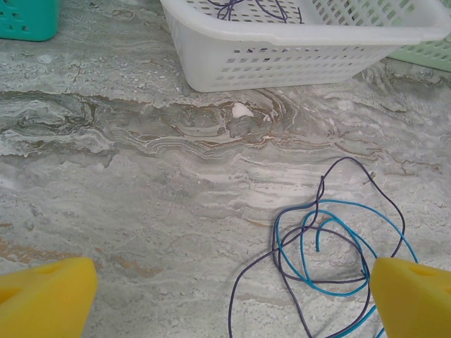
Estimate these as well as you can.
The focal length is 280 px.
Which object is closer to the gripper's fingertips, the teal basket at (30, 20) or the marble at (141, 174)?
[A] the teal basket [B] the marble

[B]

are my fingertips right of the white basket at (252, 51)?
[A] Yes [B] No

[B]

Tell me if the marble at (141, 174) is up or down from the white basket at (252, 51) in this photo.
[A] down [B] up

[A]

